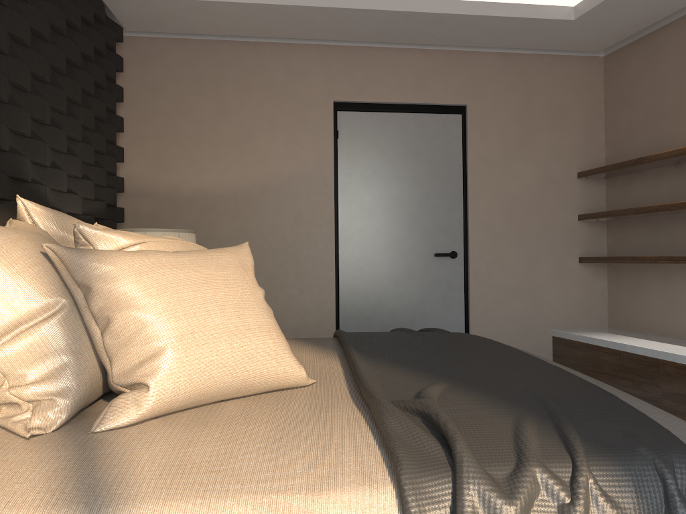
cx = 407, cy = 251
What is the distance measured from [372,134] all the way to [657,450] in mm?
3588

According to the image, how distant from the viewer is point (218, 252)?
149 centimetres

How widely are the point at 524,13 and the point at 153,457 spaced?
11.8 feet

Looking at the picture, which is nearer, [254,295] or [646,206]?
[254,295]

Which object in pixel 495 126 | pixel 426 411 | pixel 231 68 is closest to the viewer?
pixel 426 411

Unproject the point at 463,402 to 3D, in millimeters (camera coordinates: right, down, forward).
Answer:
(121, 327, 1271)

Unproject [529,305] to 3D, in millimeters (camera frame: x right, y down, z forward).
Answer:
(924, 413, 4477)

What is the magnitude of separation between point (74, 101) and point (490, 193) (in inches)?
108

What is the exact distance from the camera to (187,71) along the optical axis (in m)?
4.12

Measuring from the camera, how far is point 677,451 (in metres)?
1.07

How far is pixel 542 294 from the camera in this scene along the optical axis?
449 cm

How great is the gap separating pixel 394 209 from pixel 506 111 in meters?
1.13

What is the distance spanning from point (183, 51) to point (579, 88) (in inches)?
115

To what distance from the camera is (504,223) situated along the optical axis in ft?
14.6

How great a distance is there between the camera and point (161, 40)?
410 centimetres

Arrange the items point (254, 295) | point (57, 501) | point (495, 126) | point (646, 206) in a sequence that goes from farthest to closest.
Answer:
1. point (495, 126)
2. point (646, 206)
3. point (254, 295)
4. point (57, 501)

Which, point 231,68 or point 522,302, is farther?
point 522,302

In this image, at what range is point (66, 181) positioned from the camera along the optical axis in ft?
9.83

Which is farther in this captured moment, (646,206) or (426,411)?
(646,206)

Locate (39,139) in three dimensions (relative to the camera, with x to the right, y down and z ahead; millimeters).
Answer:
(-1717, -522, 2751)

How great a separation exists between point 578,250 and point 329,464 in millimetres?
3818

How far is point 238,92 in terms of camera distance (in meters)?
4.17

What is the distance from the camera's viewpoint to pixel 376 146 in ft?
14.3
